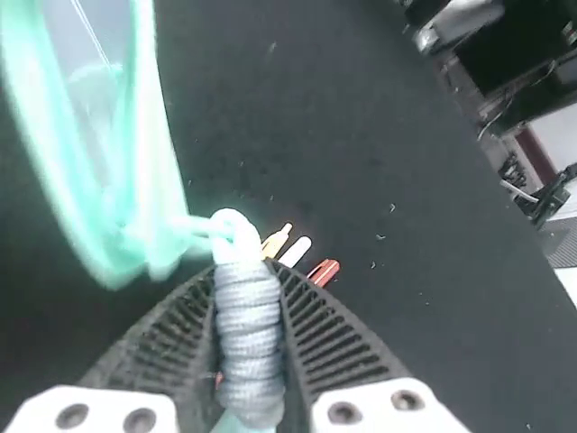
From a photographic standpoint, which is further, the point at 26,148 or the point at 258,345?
the point at 26,148

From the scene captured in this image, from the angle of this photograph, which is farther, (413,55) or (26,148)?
(413,55)

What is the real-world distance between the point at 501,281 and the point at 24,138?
1.483ft

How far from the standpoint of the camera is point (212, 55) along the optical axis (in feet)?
1.179

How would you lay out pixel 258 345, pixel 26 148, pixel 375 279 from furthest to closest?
pixel 375 279 → pixel 26 148 → pixel 258 345

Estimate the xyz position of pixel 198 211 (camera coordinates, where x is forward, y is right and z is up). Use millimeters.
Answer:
(319, -66, -1)

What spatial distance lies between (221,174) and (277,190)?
50 millimetres

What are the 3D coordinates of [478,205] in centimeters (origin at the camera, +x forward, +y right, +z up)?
(44.6, 21.2, 0.6)

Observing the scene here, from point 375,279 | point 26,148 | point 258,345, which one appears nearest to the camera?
point 258,345

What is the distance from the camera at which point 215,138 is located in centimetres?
34.1

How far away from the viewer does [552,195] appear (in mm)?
1779

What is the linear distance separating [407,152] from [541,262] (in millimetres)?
208

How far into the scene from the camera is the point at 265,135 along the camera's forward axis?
36.0cm

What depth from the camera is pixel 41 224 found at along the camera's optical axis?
27.4 centimetres

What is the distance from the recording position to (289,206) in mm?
353

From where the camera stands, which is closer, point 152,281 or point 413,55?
point 152,281

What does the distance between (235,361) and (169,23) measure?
0.326 meters

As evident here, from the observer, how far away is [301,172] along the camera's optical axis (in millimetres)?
366

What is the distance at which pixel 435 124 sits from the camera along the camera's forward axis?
0.450 meters

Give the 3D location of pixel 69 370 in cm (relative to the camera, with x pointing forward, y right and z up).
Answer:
(26.1, -13.6, -10.1)

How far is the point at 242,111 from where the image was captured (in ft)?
1.171

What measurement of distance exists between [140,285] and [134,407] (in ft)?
0.756

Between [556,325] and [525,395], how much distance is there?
0.093 meters
